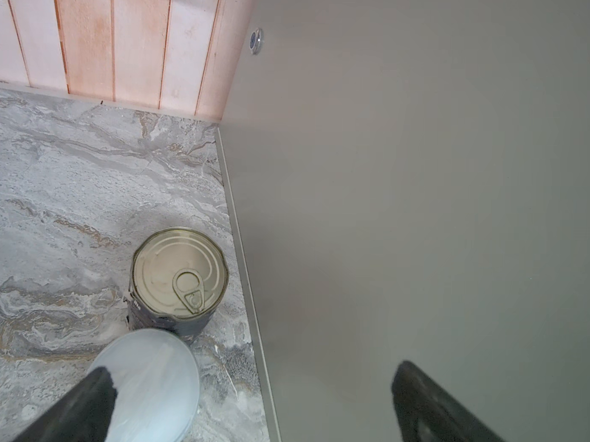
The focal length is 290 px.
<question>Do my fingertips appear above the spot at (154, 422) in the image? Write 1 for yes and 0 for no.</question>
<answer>1.</answer>
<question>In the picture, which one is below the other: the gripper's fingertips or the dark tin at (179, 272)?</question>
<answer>The gripper's fingertips appear below the dark tin at (179, 272) in the picture.</answer>
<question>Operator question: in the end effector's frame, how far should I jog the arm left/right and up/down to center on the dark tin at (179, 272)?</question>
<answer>Aligning the claw with the dark tin at (179, 272) in the gripper's own frame takes 2.1 inches left and 1.8 inches down.</answer>
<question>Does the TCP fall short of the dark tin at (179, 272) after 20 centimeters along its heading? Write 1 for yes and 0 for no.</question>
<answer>0</answer>
